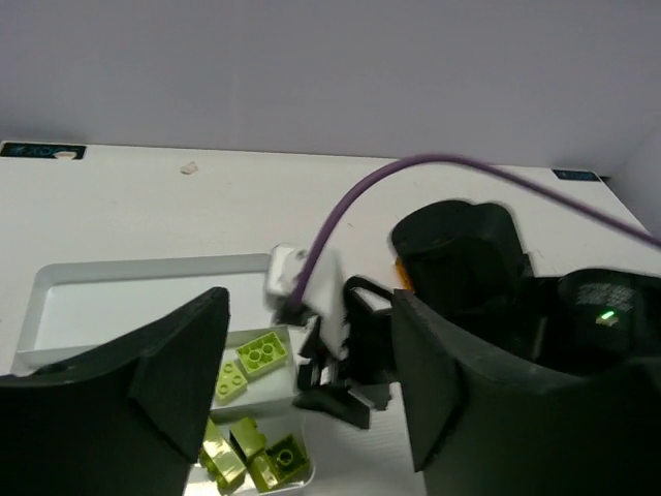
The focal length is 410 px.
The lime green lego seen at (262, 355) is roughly 0.05 metres across.
